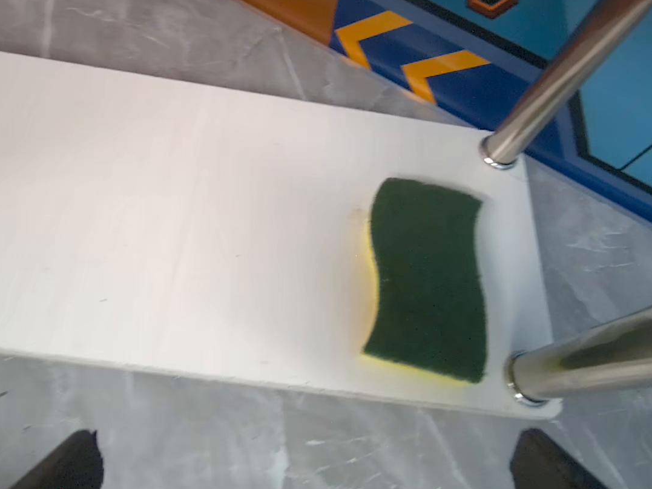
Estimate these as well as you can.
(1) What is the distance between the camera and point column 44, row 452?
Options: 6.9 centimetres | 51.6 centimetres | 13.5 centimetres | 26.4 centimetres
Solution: 26.4 centimetres
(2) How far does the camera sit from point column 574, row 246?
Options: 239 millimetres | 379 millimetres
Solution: 379 millimetres
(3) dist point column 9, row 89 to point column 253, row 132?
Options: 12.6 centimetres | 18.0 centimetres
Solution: 18.0 centimetres
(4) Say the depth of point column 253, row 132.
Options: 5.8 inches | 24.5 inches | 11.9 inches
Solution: 11.9 inches
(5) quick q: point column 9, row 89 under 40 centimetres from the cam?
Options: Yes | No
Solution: Yes
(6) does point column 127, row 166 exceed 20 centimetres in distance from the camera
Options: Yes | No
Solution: Yes
